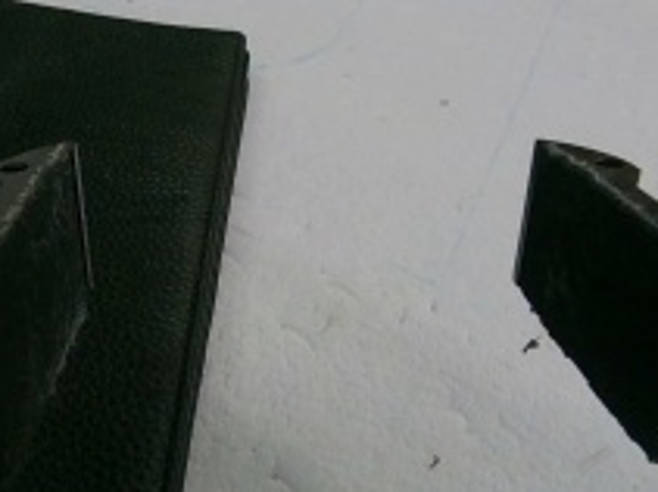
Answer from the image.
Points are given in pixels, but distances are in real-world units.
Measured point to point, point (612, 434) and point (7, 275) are 149 millimetres apart.
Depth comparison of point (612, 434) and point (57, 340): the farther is point (612, 434).
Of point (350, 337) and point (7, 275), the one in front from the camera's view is point (7, 275).
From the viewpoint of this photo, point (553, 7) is 295 millimetres away.
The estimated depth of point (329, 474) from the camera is 153 millimetres.
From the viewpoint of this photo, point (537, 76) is 262 millimetres away.
